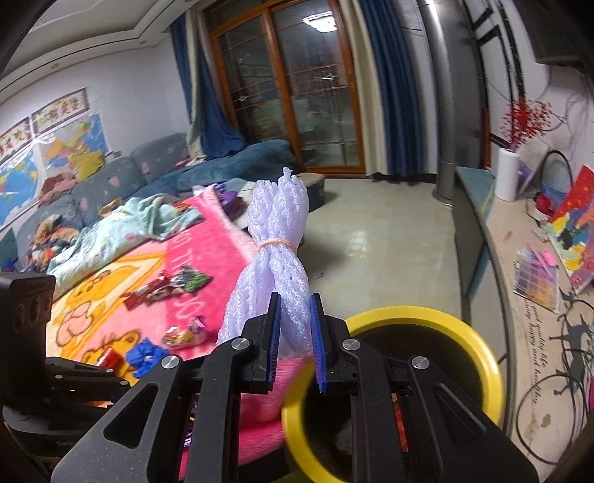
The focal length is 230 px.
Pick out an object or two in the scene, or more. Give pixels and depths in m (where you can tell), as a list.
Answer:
- light blue quilt [134, 223]: 0.565 m
- sofa [111, 182]: 1.924 m
- low cabinet [479, 238]: 0.559 m
- bin [483, 364]

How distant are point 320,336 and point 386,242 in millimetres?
1301

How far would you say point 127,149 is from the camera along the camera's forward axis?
2.291 metres

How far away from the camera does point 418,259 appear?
1.092 m

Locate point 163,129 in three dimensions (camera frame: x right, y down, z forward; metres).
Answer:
(-1.982, -1.716, 2.696)

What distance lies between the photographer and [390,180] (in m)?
2.015

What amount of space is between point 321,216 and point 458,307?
1.151 meters

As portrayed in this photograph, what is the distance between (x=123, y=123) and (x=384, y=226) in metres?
3.390

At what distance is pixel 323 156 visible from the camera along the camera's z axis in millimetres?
2482

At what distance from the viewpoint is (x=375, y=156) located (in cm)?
187.0

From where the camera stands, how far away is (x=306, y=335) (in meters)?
0.116

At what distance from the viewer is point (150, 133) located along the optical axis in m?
2.536

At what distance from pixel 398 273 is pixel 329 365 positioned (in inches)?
43.55

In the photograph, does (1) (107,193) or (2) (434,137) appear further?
(1) (107,193)

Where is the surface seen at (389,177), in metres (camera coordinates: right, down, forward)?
(0.921, -0.647, 2.029)

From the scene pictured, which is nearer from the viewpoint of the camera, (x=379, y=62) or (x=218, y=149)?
(x=379, y=62)

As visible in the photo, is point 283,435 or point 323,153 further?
point 323,153

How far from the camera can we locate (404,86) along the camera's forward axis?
1358 mm
